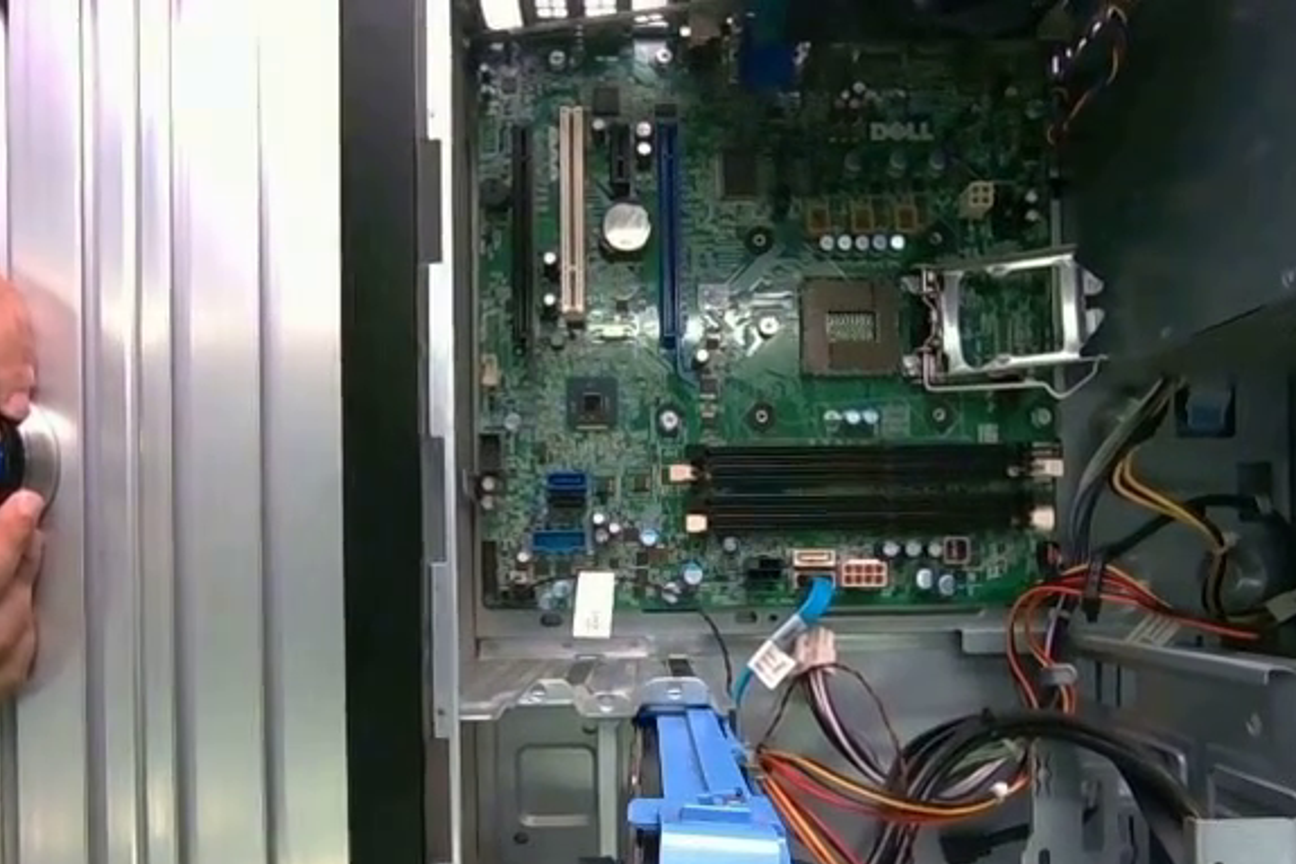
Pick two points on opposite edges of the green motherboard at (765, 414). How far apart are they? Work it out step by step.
True size ≈ 21.8 cm
Opposite edges: (765, 93), (765, 603)
Apparent size = 603 - 93 = 510 px
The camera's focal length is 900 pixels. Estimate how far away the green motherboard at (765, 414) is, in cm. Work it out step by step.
Depth = focal length × true size / apparent size = 900 × 21.8 / 510 = 38.5 cm
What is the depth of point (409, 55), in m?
0.22
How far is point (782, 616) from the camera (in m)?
0.39
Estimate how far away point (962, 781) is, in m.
0.37
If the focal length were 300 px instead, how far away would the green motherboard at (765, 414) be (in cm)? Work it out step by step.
Depth = focal length × true size / apparent size = 300 × 21.8 / 510 = 12.8 cm
